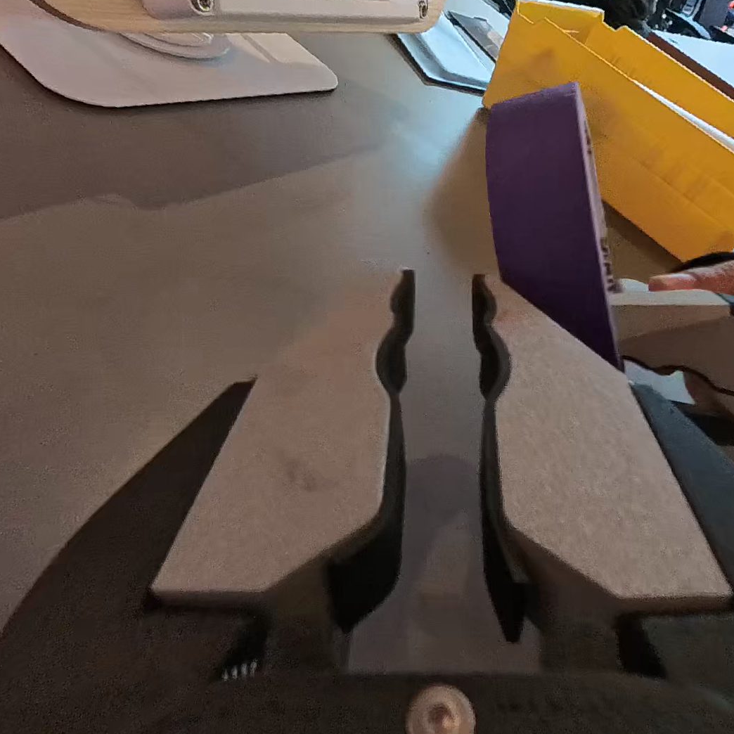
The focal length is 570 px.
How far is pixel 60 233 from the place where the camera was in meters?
0.274

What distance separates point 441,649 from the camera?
207 mm

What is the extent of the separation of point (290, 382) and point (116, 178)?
259mm

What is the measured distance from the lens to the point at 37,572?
18.9 centimetres

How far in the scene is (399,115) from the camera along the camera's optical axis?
472mm

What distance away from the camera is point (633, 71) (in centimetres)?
59.6

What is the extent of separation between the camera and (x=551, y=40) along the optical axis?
0.466 meters

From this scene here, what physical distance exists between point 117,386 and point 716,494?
0.705 ft

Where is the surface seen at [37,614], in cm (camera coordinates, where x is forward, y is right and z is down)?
(7.0, -3.4, 2.6)

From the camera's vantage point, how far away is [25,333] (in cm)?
23.7

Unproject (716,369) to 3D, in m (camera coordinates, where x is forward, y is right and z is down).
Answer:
(0.165, 0.112, 0.000)

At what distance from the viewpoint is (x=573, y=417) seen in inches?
3.33

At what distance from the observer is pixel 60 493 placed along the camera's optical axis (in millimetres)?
205

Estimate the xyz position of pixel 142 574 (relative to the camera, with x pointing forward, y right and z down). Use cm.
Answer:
(7.2, -2.5, 2.3)
